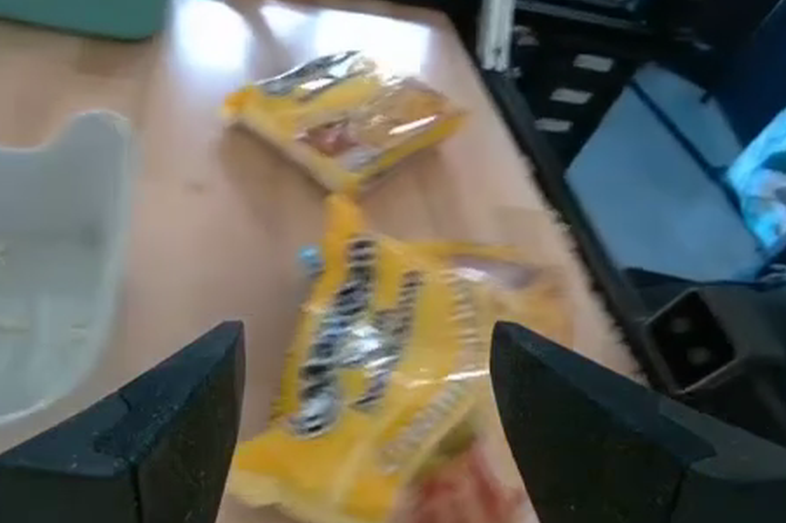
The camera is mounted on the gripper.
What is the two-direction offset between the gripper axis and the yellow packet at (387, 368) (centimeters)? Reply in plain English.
To face the yellow packet at (387, 368) head-on, the hand should translate 1.6 cm to the right and 5.4 cm down.
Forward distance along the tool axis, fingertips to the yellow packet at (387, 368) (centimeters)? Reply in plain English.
The approach-axis offset between the TCP and the yellow packet at (387, 368) is 7.6 cm.
